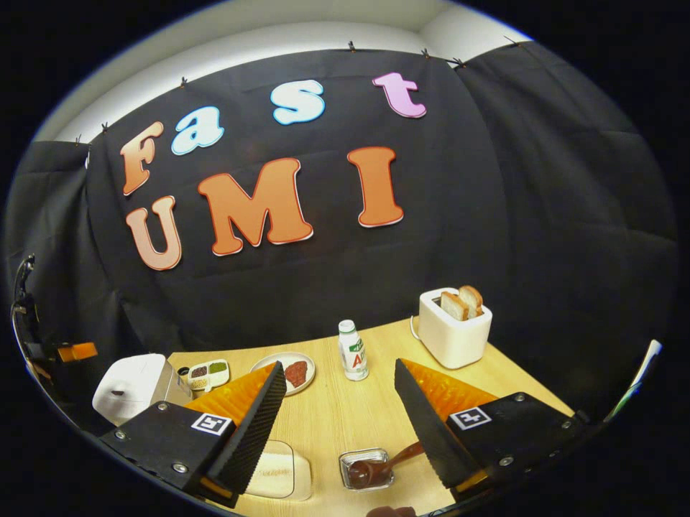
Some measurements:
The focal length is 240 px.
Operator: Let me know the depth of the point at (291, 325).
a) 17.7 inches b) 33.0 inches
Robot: b
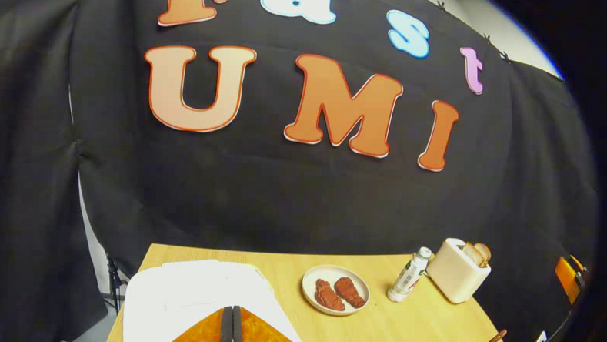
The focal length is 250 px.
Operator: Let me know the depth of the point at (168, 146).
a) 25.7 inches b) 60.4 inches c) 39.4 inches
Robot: a
